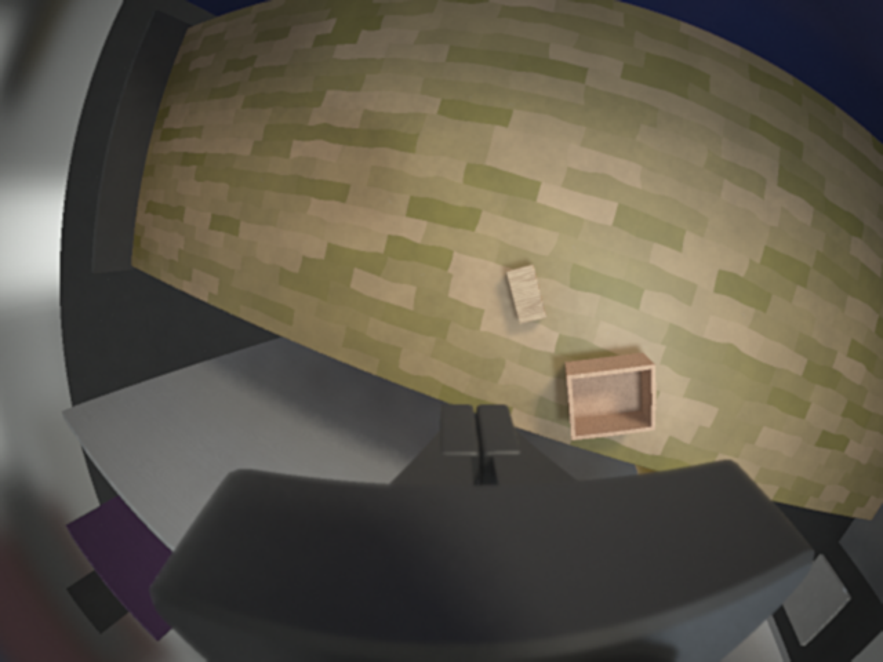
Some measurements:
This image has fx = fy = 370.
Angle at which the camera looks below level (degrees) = 70
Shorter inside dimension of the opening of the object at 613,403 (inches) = 2.7
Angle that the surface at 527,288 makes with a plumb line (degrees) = 90
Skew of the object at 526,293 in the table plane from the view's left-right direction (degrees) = 74
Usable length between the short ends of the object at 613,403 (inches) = 3.5
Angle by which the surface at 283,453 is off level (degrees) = 90
